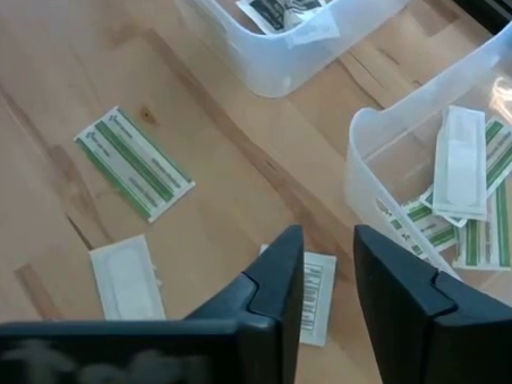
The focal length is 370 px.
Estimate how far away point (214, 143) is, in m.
0.27
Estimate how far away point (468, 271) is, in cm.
24.7
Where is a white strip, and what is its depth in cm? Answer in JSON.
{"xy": [124, 270], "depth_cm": 23.7}
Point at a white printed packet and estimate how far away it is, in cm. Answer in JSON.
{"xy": [141, 171], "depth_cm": 26.0}
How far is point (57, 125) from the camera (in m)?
0.27
